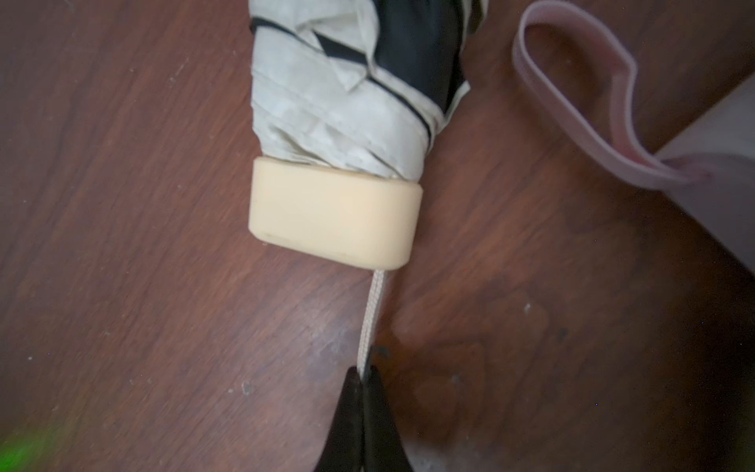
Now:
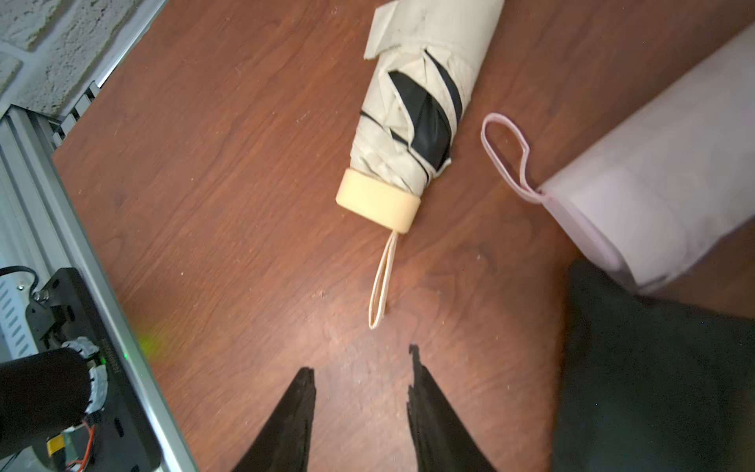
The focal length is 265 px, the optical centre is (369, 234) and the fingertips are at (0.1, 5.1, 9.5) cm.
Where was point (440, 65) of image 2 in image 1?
out of view
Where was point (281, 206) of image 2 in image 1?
[163, 235]
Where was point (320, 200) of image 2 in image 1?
[223, 219]
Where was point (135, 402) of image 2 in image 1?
out of view
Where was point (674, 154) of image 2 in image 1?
out of view
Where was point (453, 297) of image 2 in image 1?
[484, 388]
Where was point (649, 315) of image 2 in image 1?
out of view
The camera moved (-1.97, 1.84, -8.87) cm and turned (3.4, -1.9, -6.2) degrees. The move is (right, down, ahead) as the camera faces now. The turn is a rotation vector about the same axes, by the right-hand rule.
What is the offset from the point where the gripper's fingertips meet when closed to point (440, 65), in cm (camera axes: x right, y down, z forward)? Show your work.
Match in image 1: out of view, so can't triangulate
Depth: about 14.3 cm
Right of the camera: about 3.9 cm
Down from the camera: about -8.5 cm
Offset = (right, down, depth) - fingertips = (3.9, -8.5, 14.3) - (0.1, 5.1, 9.5) = (3.8, -13.6, 4.8) cm
Between the fingers? no
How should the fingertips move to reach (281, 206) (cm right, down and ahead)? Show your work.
Match in image 1: (163, 235)
Lens distortion: small
Without the rotation = (163, 235) rotated by (-3.4, 1.9, 6.2) degrees = (177, 229)
Disparity in x = 177 - 281 = -104 px
Pixels from centre = 177 - 369 = -192 px
Depth = (focal length * move right - pixels from centre * move ahead) / disparity = (265 * (-1.97) - (-192) * (-8.87)) / (-104) = (-522.05 - 1703.04) / (-104) = -2225.09 / (-104) = 21.4 cm
Right of the camera: about -7.0 cm
Down from the camera: about -2.1 cm
Offset = (right, down, depth) - fingertips = (-7.0, -2.1, 21.4) - (0.1, 5.1, 9.5) = (-7.1, -7.2, 11.9) cm
Between the fingers? no
